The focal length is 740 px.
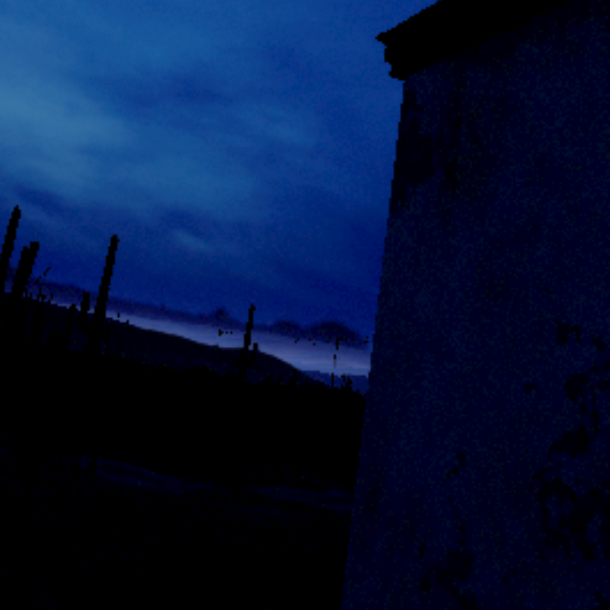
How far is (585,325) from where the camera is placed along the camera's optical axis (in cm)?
256

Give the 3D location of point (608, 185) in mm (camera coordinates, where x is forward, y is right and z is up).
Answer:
(2544, 1010, 424)

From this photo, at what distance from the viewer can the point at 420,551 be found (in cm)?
315

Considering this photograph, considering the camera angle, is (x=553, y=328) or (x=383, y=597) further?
(x=383, y=597)

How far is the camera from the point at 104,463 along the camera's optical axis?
19.5m

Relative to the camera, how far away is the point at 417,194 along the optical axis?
11.5ft

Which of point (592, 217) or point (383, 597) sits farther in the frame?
point (383, 597)

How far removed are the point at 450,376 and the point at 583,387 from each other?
66 cm

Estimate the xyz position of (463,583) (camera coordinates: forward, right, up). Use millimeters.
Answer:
(2918, 550, -949)

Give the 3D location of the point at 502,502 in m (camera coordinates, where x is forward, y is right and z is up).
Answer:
(2.80, 0.67, -0.65)

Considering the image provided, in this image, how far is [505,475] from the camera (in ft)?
9.19

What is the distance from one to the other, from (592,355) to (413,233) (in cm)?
115

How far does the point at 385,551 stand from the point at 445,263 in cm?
122

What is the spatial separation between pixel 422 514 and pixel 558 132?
62.2 inches

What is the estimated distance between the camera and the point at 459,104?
131 inches

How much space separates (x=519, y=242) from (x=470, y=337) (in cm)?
43

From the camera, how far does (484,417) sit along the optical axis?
2.93 m

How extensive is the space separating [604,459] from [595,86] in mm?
1251

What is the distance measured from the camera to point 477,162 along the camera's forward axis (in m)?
3.15

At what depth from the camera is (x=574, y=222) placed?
266 cm
